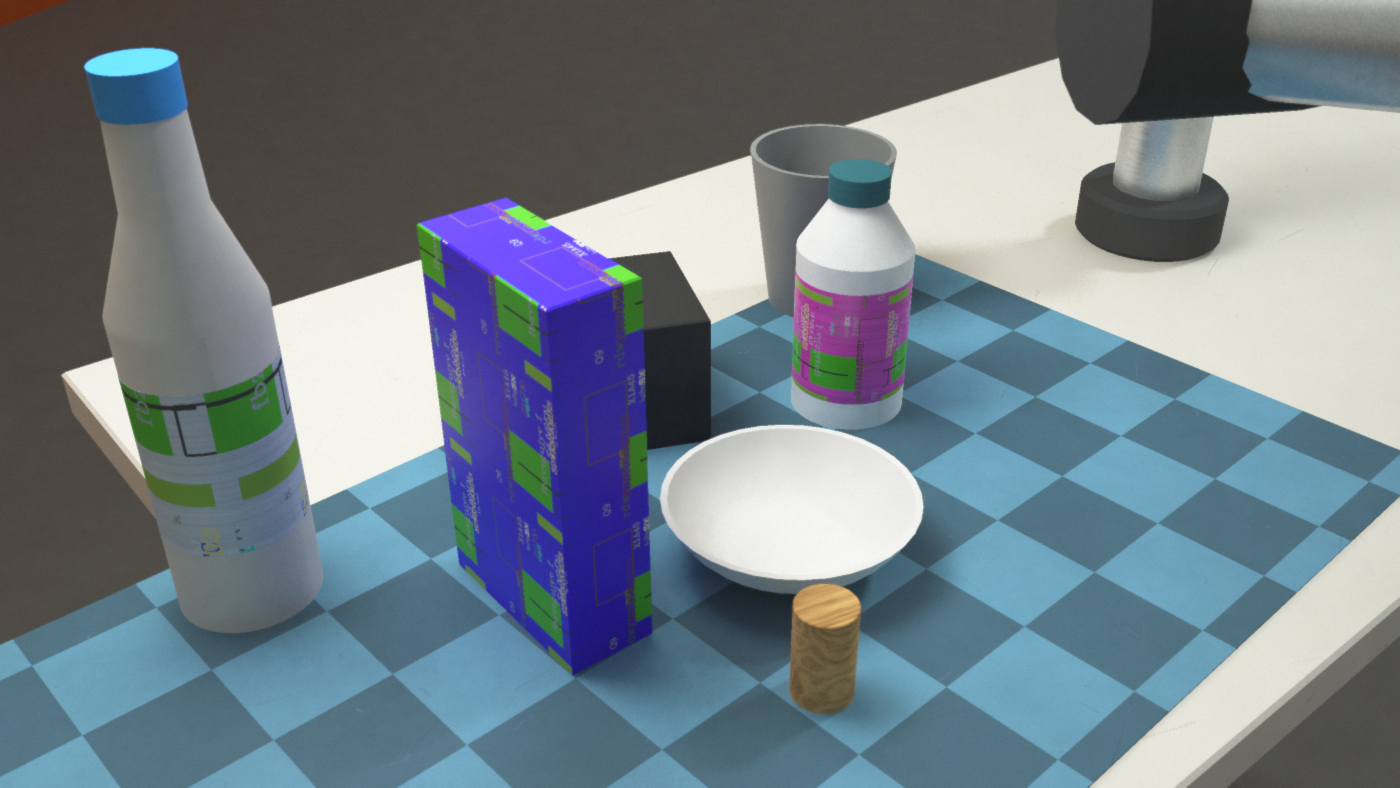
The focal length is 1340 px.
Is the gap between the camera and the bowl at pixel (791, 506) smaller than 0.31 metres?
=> no
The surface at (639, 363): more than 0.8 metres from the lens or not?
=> no
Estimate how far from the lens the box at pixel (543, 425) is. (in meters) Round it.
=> 0.48
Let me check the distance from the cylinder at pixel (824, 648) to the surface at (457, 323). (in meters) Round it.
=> 0.18
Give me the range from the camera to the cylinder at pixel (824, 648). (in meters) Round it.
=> 0.49
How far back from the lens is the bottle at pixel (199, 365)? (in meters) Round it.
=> 0.49
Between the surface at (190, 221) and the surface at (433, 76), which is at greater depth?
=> surface at (433, 76)
